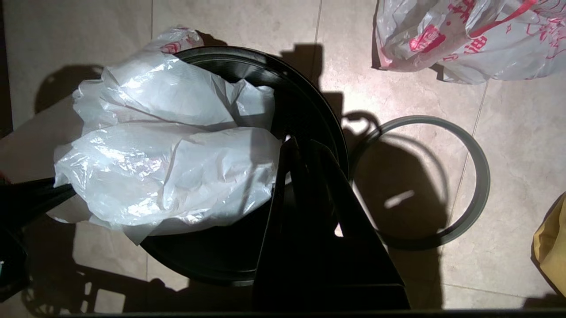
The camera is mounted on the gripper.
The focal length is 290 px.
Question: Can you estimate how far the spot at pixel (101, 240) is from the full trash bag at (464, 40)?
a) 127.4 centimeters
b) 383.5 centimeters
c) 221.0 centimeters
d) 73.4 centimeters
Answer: d)

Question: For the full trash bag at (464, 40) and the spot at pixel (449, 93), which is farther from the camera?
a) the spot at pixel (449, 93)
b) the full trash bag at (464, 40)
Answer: a)

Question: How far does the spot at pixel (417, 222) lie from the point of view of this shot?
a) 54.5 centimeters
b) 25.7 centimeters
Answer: a)

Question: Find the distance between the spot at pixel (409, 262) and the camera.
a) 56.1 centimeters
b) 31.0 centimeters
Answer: a)

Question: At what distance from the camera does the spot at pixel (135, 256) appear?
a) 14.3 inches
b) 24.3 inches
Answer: b)

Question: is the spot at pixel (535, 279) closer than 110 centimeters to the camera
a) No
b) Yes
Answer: b)

